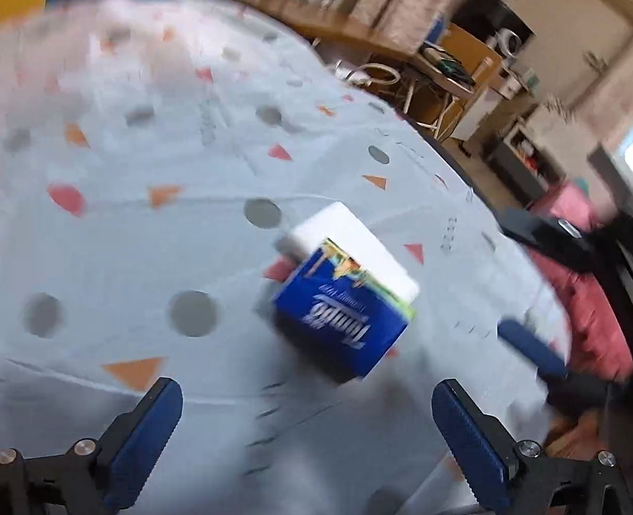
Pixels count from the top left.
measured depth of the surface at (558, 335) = 32.7 cm.
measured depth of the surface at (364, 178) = 34.8 cm.
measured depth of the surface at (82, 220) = 19.8 cm.
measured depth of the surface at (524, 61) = 163.6 cm.
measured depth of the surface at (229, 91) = 33.4 cm.
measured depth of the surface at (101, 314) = 16.8 cm.
